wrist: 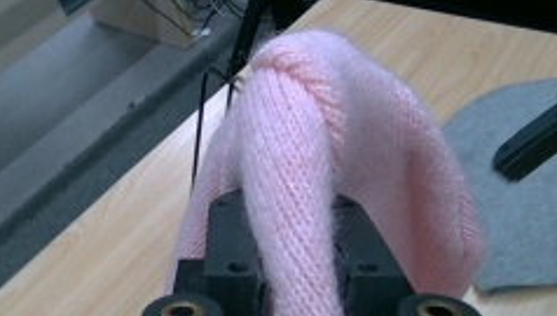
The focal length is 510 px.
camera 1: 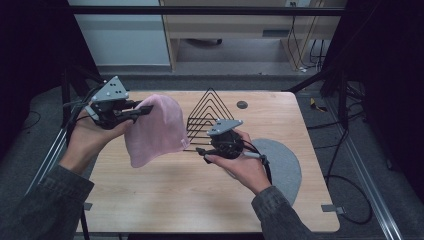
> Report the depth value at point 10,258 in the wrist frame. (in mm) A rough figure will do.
The image puts point 10,258 in the wrist frame at a depth of 1276 millimetres.
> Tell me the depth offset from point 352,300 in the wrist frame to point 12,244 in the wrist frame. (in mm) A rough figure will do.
The range offset of point 12,244 in the wrist frame beyond point 352,300 in the wrist frame is 1230 millimetres.
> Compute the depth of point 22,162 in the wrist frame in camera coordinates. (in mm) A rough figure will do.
Point 22,162 in the wrist frame sits 1548 millimetres from the camera.
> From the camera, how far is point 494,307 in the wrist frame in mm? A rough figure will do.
Point 494,307 in the wrist frame is at a depth of 395 millimetres.
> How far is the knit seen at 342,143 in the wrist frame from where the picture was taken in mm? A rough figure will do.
Seen from the camera, the knit seen at 342,143 in the wrist frame lies at a depth of 100 millimetres.
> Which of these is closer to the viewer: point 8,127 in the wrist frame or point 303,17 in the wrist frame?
Depth-wise, of point 8,127 in the wrist frame and point 303,17 in the wrist frame, the nearer is point 303,17 in the wrist frame.
